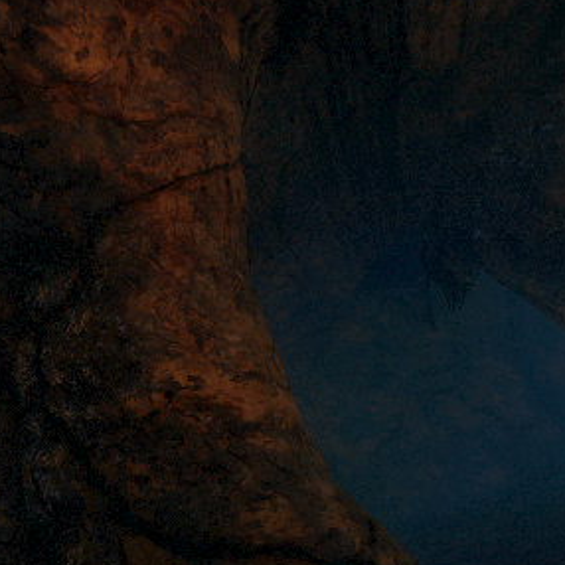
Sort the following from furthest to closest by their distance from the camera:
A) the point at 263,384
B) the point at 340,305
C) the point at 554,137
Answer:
1. the point at 340,305
2. the point at 554,137
3. the point at 263,384

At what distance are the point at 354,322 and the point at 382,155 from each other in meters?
4.82

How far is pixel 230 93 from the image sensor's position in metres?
4.12

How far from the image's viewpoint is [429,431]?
13.2m

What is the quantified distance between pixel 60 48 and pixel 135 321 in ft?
5.01

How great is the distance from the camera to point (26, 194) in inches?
146

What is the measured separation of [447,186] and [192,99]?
18.1 feet

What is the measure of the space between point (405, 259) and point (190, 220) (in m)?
9.82

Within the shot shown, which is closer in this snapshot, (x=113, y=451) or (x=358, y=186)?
(x=113, y=451)

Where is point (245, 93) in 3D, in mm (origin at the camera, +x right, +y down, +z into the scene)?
(-281, -1253, 4601)

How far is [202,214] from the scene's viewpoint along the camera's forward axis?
12.1ft

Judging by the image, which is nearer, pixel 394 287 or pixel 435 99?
pixel 435 99

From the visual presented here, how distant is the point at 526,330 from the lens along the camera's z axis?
49.4 ft

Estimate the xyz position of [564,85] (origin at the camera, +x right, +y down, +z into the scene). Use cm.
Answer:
(260, -178, 680)

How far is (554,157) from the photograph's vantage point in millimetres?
7129

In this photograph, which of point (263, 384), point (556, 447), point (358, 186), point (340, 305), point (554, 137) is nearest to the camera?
point (263, 384)

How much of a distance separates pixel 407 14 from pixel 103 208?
276cm

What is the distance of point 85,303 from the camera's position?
358 centimetres

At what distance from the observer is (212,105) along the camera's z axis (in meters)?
3.95

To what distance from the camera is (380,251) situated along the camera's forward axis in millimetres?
11305

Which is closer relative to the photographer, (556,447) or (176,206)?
(176,206)

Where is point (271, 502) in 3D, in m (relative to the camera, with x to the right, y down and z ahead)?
(-0.06, 1.15, 3.16)

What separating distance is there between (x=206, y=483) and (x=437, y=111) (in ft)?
17.5
